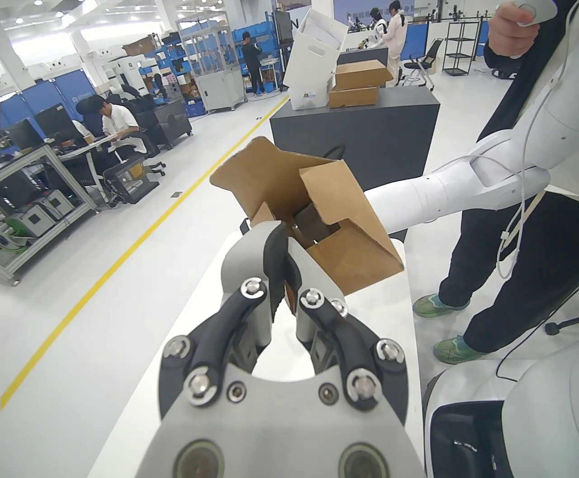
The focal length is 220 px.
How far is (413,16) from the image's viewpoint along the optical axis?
15.808ft

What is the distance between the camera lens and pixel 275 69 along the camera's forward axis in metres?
5.828

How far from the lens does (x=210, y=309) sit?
0.602 m

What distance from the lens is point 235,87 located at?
538.8 centimetres

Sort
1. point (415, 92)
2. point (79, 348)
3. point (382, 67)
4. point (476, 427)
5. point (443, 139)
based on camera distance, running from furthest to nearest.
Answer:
point (443, 139)
point (79, 348)
point (415, 92)
point (382, 67)
point (476, 427)

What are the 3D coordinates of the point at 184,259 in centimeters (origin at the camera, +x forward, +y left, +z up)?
(175.4, 79.8, -14.3)

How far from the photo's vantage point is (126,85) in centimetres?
328.7

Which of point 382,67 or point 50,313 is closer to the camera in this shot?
point 382,67

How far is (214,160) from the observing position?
321.4 centimetres

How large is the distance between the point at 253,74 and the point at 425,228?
6.208 m

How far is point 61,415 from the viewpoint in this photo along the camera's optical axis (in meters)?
1.043

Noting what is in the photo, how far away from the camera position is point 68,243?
2.290m

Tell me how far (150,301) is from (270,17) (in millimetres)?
7295

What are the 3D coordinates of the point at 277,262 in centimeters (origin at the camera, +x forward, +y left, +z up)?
(11.4, 0.3, -1.1)

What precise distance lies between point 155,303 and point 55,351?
0.740 metres

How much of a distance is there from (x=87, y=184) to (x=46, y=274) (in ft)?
4.108

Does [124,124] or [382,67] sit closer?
[382,67]
